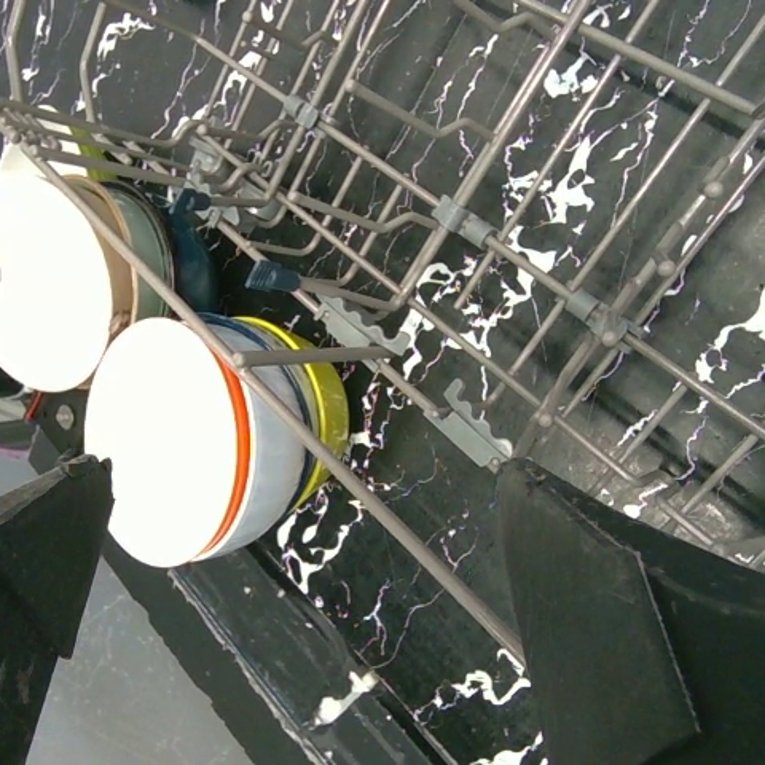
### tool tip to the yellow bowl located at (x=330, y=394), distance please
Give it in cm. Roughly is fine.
21

